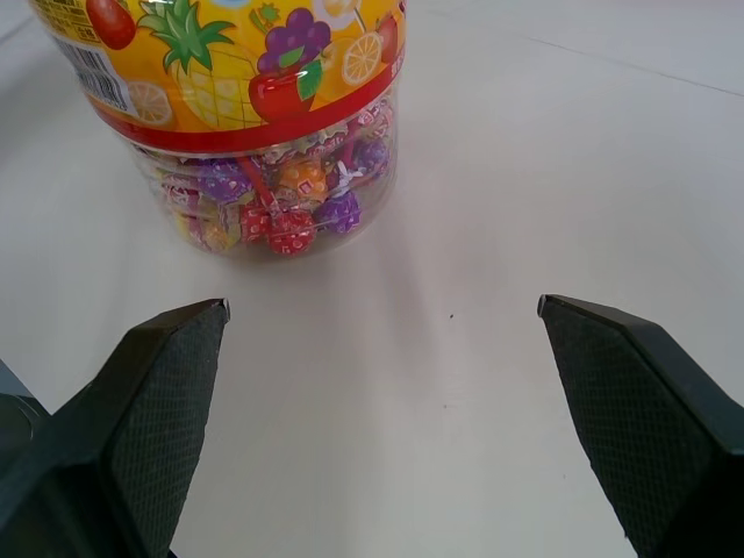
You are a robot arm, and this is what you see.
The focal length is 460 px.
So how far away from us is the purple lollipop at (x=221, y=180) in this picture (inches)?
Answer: 7 inches
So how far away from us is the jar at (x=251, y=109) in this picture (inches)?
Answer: 6 inches
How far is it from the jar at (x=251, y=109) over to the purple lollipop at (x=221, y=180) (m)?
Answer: 0.04 metres
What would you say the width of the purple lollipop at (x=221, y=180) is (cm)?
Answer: 2 centimetres
